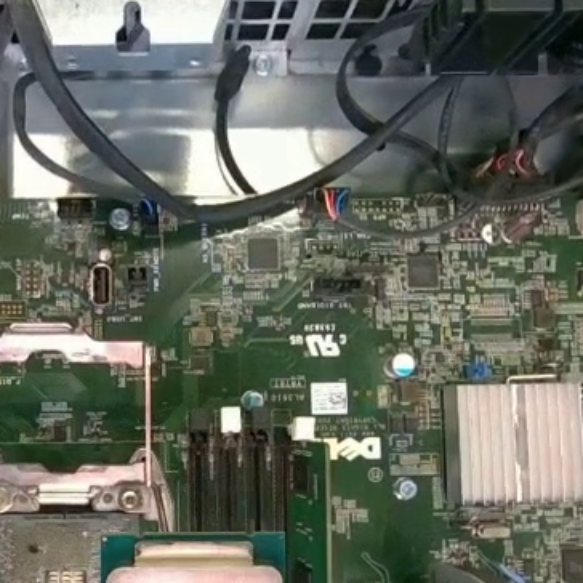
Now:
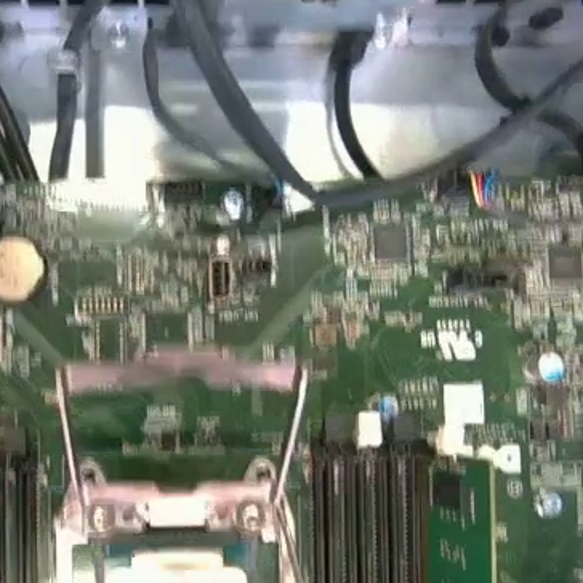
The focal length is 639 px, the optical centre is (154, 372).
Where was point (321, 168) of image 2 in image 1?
[208, 186]
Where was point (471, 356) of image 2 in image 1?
[336, 355]
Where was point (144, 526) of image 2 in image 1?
[37, 505]
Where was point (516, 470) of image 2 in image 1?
[377, 459]
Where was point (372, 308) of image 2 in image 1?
[245, 312]
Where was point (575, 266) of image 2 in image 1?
[432, 274]
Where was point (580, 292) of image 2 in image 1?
[436, 297]
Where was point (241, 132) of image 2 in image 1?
[102, 158]
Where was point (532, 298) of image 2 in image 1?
[392, 303]
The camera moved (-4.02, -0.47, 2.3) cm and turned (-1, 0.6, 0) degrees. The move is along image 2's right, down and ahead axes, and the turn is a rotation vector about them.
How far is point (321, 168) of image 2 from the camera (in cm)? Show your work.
Same point in image 1: (208, 186)
Lens distortion: small
With the camera's turn undone = (208, 186) rotated by (1, -0.6, 0) degrees = (202, 174)
Parallax in x = 202 - 321 = -119 px
Pixels from centre = 202 - 154 = 48 px
Depth = (focal length · move right - pixels from centre · move ahead) / parallax = (639 · (-4.02) - 48 · 2.3) / (-119) = (-2568.78 - 110.4) / (-119) = -2679.18 / (-119) = 22.5 cm
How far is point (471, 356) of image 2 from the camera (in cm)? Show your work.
Same point in image 1: (336, 355)
Lens distortion: small
With the camera's turn undone = (336, 355) rotated by (1, -0.6, 0) degrees = (329, 344)
Parallax in x = 329 - 471 = -142 px
Pixels from centre = 329 - 154 = 175 px
Depth = (focal length · move right - pixels from centre · move ahead) / parallax = (639 · (-4.02) - 175 · 2.3) / (-142) = (-2568.78 - 402.5) / (-142) = -2971.28 / (-142) = 20.9 cm
